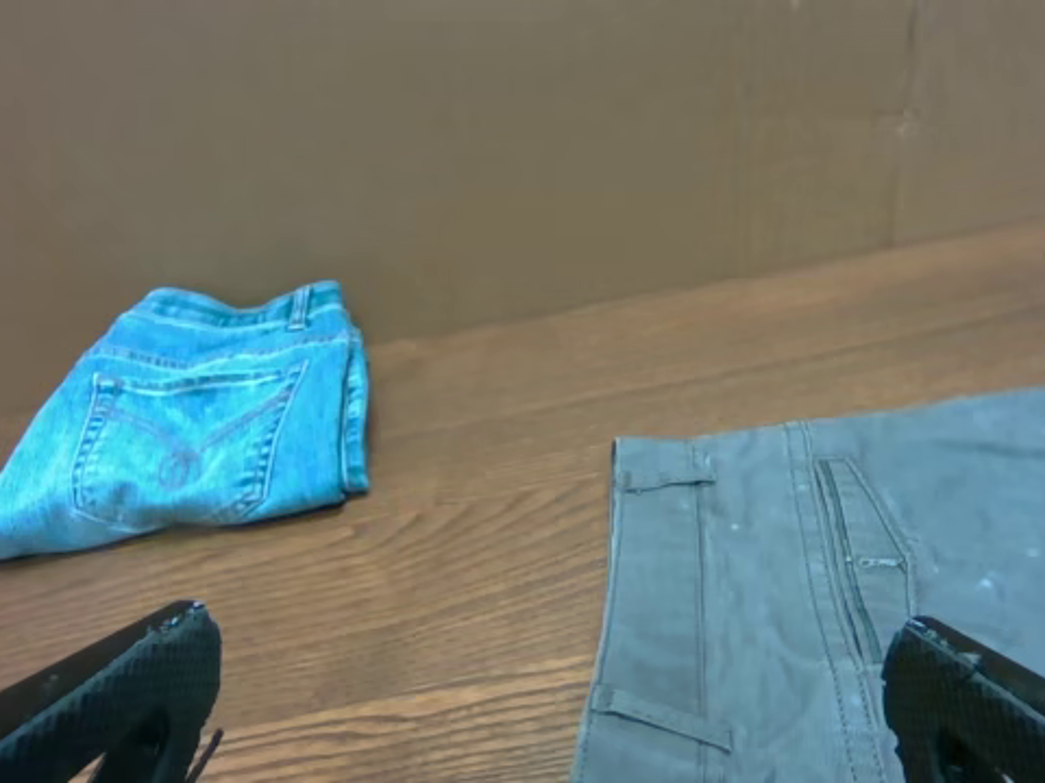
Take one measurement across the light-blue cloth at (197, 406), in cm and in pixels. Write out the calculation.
Real size ≈ 21.8 cm
Edge pixels: (25, 434), (367, 380)
Size in the image = sqrt((367 - 25)^2 + (434 - 380)^2) = 346 px
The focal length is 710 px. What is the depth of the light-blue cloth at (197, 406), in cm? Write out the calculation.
Distance from the camera = focal length * real size / size in the image = 710 * 21.8 / 346 = 44.7 cm
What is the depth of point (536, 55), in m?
0.516
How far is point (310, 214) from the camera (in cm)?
55.3
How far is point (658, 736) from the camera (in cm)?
26.5
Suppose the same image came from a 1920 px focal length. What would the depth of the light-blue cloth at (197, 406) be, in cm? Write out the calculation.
Distance from the camera = focal length * real size / size in the image = 1920 * 21.8 / 346 = 121.0 cm
